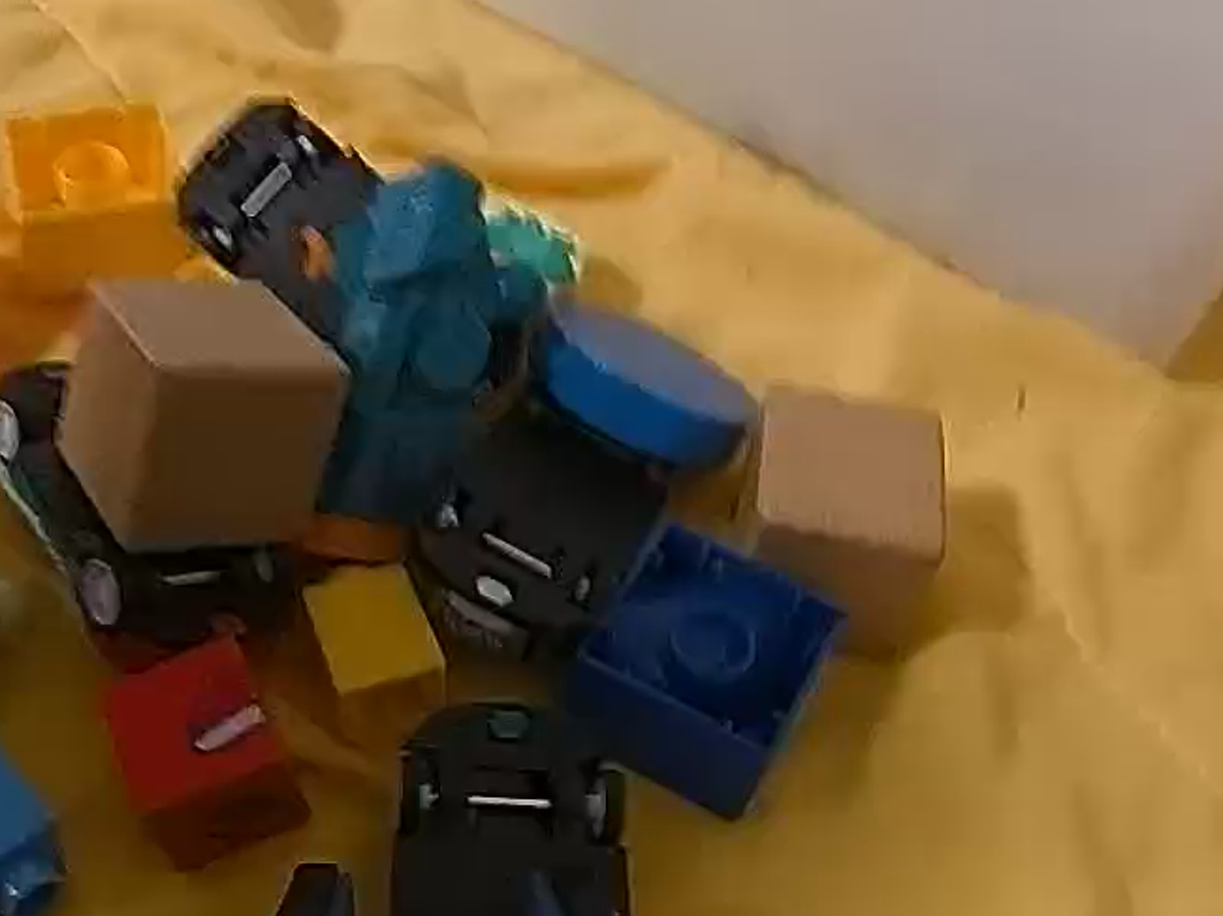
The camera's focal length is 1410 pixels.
1. If the left half of the photo were blacked out, could you still see the black toy car at (149, 610)?
(a) yes
(b) no
(b) no
2. Suppose a fan blew on the red cube at (211, 781) from the side that faces away from the centre of the picture. Which way would it get pushed, right or left?
(a) right
(b) left
(a) right
